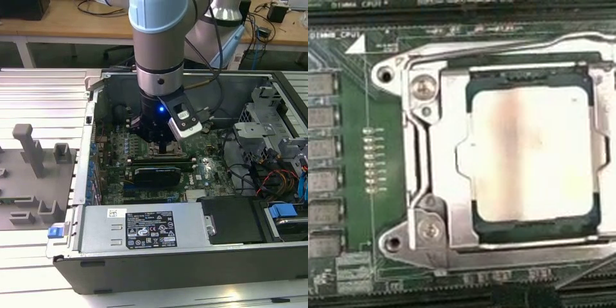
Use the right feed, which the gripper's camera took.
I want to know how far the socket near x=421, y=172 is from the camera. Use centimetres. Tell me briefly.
The socket near x=421, y=172 sits 19.2 cm from the camera.

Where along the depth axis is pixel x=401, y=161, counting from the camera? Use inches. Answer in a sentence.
The estimated depth of pixel x=401, y=161 from the camera is 7.7 in.

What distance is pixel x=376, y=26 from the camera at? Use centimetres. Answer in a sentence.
From where the picture was taken, pixel x=376, y=26 is about 19.1 cm away.

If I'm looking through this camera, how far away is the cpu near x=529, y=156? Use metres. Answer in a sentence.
The camera is separated from the cpu near x=529, y=156 by 0.190 m.

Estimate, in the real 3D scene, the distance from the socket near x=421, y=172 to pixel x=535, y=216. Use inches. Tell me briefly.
From the socket near x=421, y=172 to pixel x=535, y=216 it is 1.6 in.

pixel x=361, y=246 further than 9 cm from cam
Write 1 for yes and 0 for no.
1

